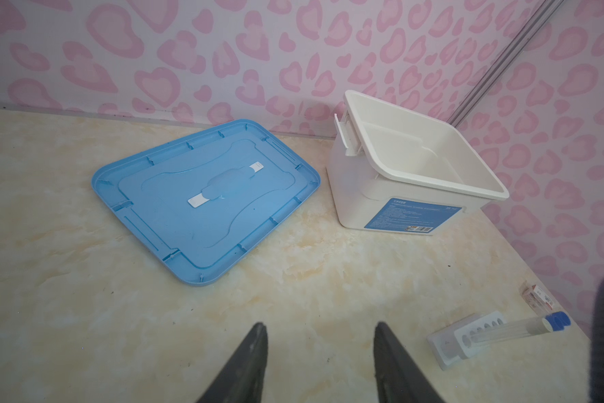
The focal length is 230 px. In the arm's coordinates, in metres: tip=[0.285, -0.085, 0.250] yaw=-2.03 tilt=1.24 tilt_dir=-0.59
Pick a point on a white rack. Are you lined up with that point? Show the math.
White rack: at (470, 336)
Where the gripper would land if lowered straight down: (240, 400)
Gap right in the picture ≈ 0.338 m
Gap up in the picture ≈ 0.077 m
Picture right, in the arm's axes = (cos(yaw), sin(yaw)) = (cos(-2.03), sin(-2.03)) = (-0.443, -0.896)
Picture up, in the arm's axes = (-sin(yaw), cos(yaw)) = (0.896, -0.443)
Move = gap right * picture right + gap up * picture up = 0.338 * (-0.443, -0.896) + 0.077 * (0.896, -0.443) = (-0.081, -0.337) m
Target = tip + move = (0.285, -0.085) + (-0.081, -0.337) = (0.204, -0.422) m
Distance to move = sqrt((-0.081)^2 + (-0.337)^2) = 0.347 m
Lined up (within 0.02 m)? 0.347 >= 0.02, so no
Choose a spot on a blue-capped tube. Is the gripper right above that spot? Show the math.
Blue-capped tube: at (524, 327)
Where the gripper would land if lowered straight down: (240, 400)
Gap right in the picture ≈ 0.325 m
Gap up in the picture ≈ 0.064 m
Picture right, in the arm's axes = (cos(yaw), sin(yaw)) = (cos(-2.03), sin(-2.03)) = (-0.443, -0.896)
Picture up, in the arm's axes = (-sin(yaw), cos(yaw)) = (0.896, -0.443)
Move = gap right * picture right + gap up * picture up = 0.325 * (-0.443, -0.896) + 0.064 * (0.896, -0.443) = (-0.087, -0.320) m
Target = tip + move = (0.285, -0.085) + (-0.087, -0.320) = (0.198, -0.405) m
Distance to move = sqrt((-0.087)^2 + (-0.320)^2) = 0.332 m
Lined up (within 0.02 m)? 0.332 >= 0.02, so no
